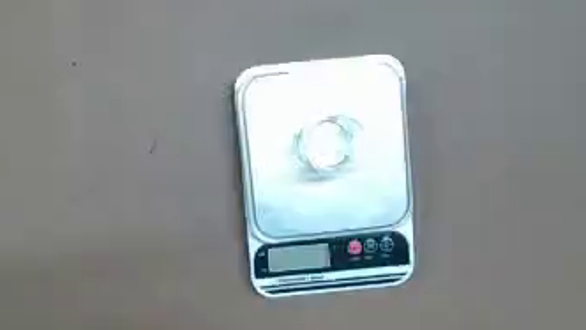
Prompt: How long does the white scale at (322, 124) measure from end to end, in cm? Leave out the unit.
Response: 20.3

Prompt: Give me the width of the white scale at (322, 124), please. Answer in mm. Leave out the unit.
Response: 142

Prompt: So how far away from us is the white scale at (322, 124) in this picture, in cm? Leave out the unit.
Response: 58.1

